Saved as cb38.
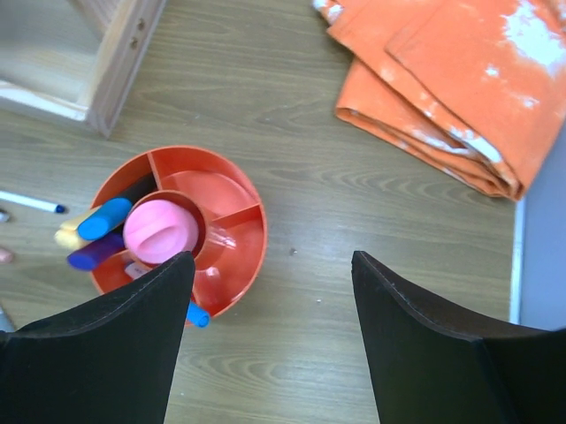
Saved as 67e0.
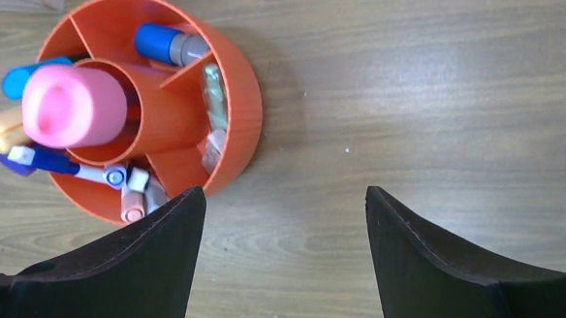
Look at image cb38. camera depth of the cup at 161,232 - 22.0 cm
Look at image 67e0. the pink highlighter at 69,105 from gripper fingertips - 11.9 cm
